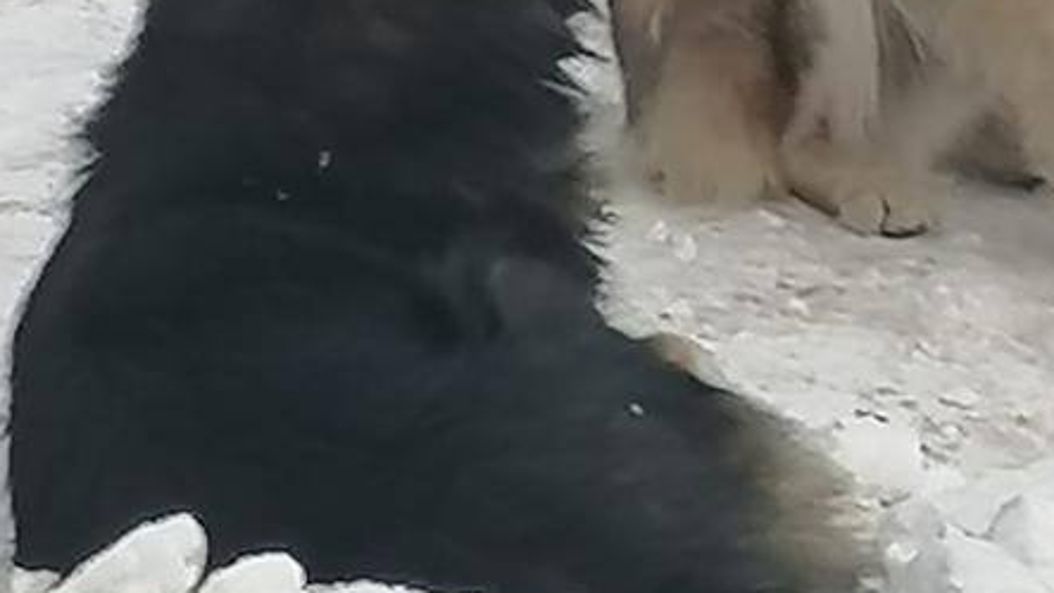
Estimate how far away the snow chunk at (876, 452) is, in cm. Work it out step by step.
Endpoints: (833, 457), (927, 457)
True size ~ 11.4 cm
Size in the image = 927 - 833 = 94 px
Focal length ~ 3360 px
Distance = focal length * true size / size in the image = 3360 * 11.4 / 94 = 407.5 cm
